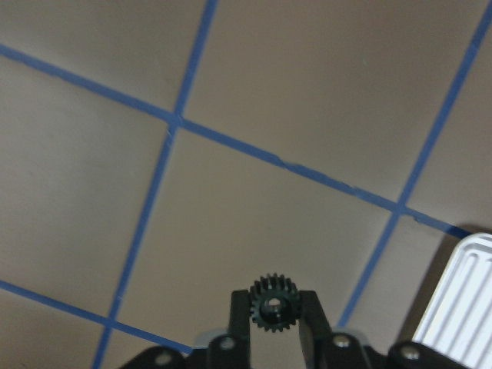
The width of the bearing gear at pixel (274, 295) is 2.0 centimeters.
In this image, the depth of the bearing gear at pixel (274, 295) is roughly 14.5 centimeters.
